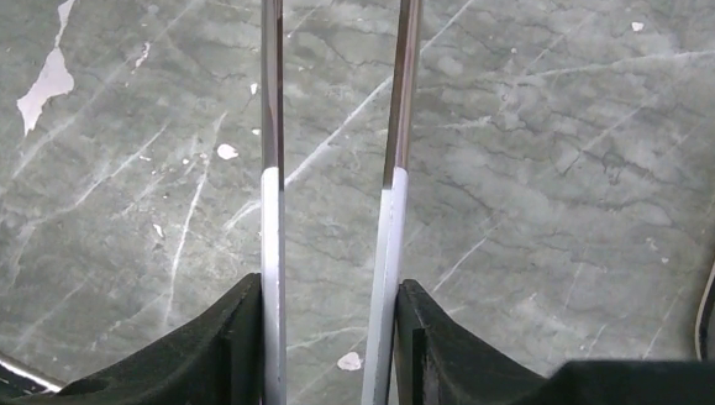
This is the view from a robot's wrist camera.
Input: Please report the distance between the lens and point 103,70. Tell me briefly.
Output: Maybe 22.6 cm.
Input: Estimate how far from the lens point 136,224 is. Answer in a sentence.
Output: Point 136,224 sits about 23.4 cm away.
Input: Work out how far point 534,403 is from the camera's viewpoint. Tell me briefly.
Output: Somewhere near 4.1 cm.
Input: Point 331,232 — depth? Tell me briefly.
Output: Roughly 23.0 cm.
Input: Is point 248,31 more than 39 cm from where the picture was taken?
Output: No
